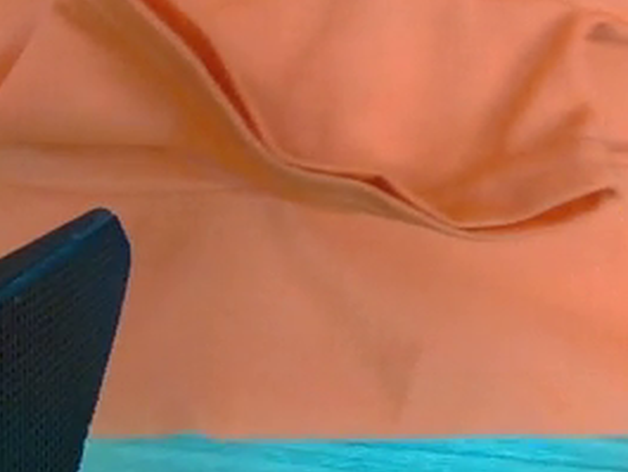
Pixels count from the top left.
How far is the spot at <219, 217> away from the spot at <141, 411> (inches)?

2.3 inches

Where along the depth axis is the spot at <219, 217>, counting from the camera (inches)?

Close to 10.2 inches.

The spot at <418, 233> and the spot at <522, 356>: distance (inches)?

Around 2.2 inches.

